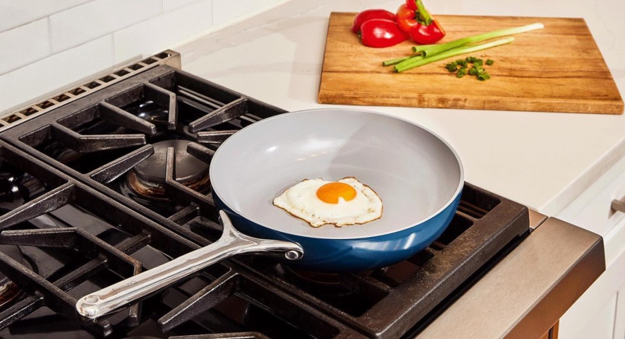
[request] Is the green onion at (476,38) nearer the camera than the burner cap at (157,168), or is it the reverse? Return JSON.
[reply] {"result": "burner cap"}
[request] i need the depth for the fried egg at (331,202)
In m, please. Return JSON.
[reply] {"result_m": 1.127}
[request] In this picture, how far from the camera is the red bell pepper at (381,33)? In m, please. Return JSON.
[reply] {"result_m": 1.638}
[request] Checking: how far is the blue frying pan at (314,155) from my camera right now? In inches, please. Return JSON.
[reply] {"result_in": 49.0}
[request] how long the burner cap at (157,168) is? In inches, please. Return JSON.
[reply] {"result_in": 3.5}
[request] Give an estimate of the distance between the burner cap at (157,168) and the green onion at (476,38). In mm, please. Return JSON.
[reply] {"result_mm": 603}
